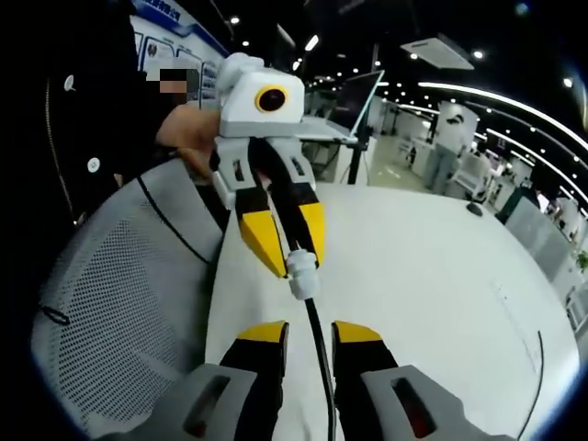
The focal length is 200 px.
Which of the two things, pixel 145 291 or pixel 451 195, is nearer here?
pixel 145 291

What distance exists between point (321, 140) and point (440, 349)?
562 millimetres

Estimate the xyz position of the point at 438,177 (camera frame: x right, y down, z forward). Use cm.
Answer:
(244.7, -88.6, 275.5)

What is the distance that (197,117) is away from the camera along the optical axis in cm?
20.6

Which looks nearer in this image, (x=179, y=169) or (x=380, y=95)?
(x=179, y=169)

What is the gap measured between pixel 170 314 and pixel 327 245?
282mm

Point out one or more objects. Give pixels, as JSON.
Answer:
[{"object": "cable", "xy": [319, 349]}]

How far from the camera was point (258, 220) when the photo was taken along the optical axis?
5.26 inches

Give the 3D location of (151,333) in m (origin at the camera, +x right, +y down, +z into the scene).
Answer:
(-0.156, 0.111, 0.133)

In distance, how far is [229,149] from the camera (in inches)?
6.09

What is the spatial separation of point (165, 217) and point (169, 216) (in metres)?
0.011

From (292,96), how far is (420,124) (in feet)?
18.967

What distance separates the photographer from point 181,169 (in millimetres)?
269

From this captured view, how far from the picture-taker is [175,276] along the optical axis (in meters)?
0.205

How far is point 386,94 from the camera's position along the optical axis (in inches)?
172.95

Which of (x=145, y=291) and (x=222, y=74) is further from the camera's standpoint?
(x=145, y=291)

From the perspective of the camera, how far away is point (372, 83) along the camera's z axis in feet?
1.437

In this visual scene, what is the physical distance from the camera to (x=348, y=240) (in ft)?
1.240
